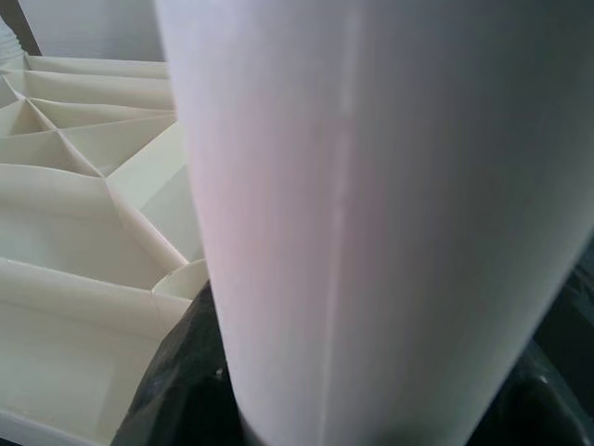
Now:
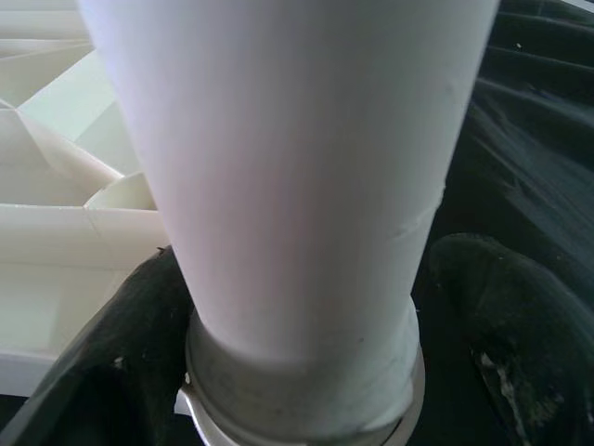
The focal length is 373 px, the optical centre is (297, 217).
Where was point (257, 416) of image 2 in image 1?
out of view
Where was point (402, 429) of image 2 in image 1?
out of view
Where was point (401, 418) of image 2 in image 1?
out of view
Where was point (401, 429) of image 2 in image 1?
out of view
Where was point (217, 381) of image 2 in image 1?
out of view
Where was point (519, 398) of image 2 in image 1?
out of view
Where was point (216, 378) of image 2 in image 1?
out of view
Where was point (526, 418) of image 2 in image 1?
out of view
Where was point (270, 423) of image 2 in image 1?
out of view
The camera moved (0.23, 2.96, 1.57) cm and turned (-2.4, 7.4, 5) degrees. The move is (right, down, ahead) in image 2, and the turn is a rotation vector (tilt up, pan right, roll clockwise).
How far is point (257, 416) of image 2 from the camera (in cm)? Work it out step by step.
Match in image 1: out of view, so can't triangulate
Depth by eye ~ 6.4 cm
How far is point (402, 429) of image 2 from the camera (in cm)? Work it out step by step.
Match in image 1: out of view, so can't triangulate
Depth by eye ~ 7.0 cm
